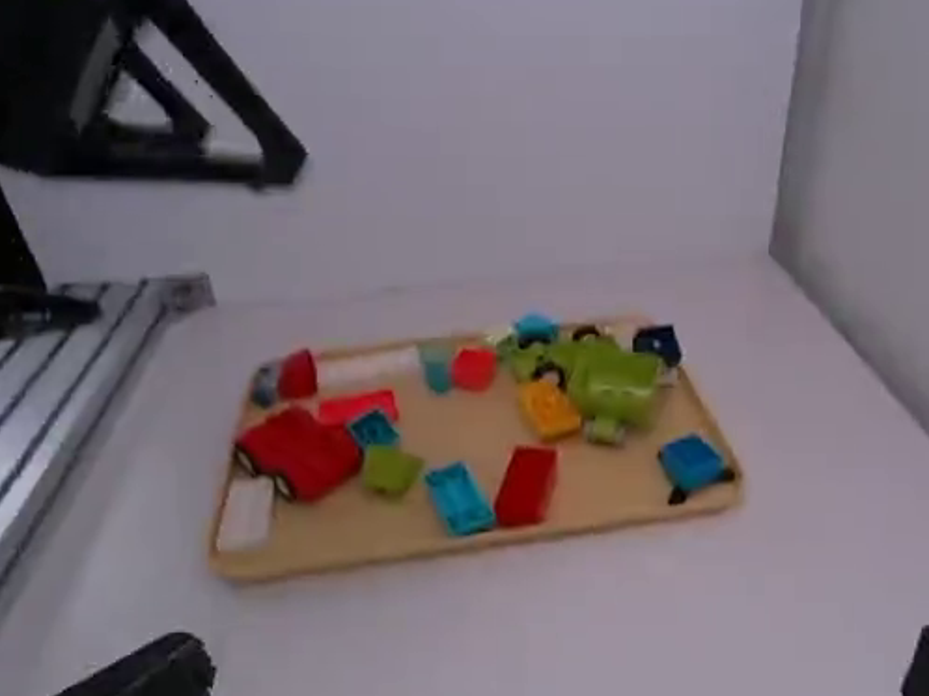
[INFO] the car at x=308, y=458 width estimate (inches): 2.4
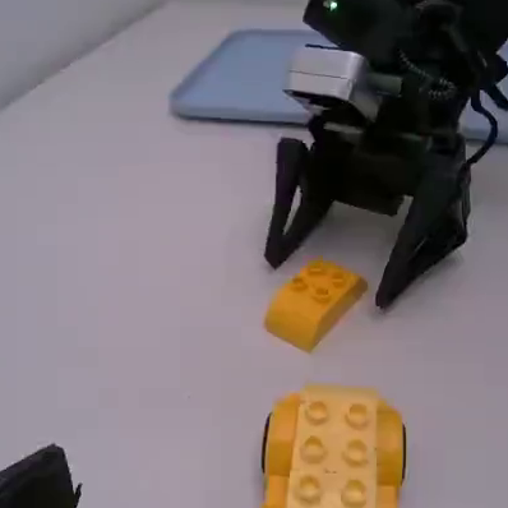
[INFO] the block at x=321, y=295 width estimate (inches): 1.4
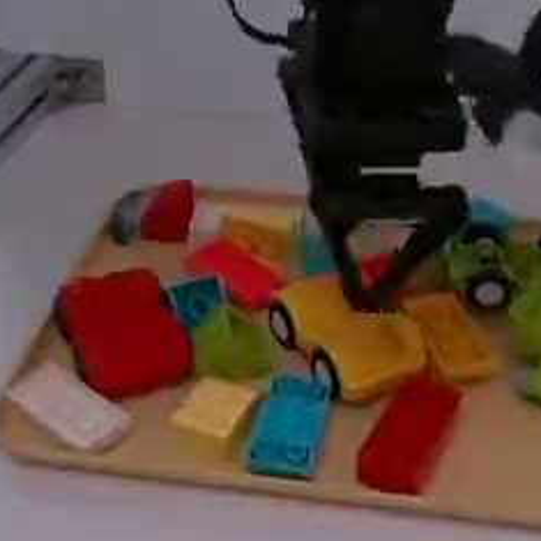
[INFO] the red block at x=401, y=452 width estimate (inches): 1.3
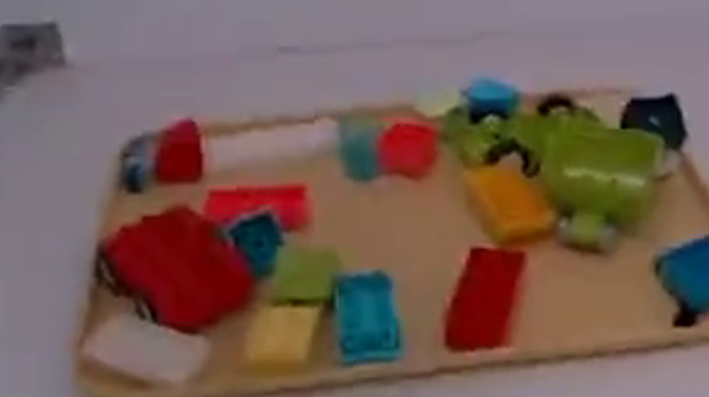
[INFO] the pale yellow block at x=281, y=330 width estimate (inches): 1.4
